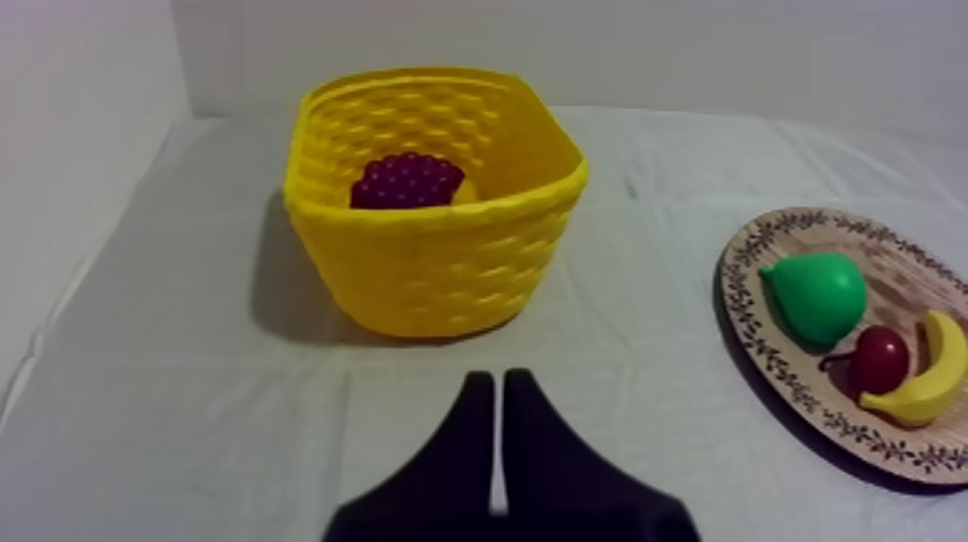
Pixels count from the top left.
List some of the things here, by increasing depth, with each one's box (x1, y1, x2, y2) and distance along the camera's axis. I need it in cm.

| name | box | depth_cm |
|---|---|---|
| yellow toy banana | [860, 310, 968, 427] | 29.6 |
| red toy cherry | [825, 326, 909, 395] | 31.8 |
| yellow basket | [284, 68, 588, 337] | 32.9 |
| green toy pear | [759, 252, 867, 349] | 35.6 |
| round patterned plate | [719, 208, 968, 486] | 43.8 |
| purple toy grapes | [350, 151, 464, 209] | 44.5 |

